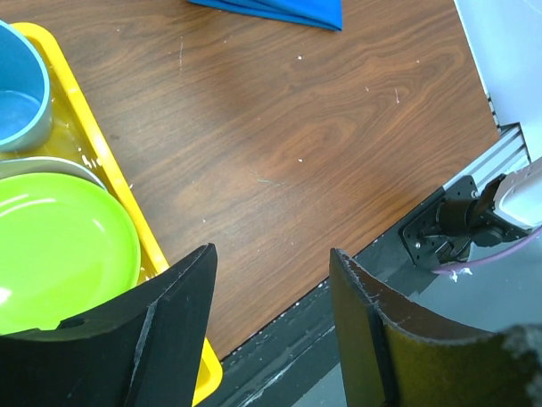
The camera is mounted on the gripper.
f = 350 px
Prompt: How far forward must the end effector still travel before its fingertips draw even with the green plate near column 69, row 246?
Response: Still 8.3 cm.

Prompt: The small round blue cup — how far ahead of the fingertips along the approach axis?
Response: Around 19.3 cm to go.

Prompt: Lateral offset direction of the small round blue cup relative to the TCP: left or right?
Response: Left, that's it.

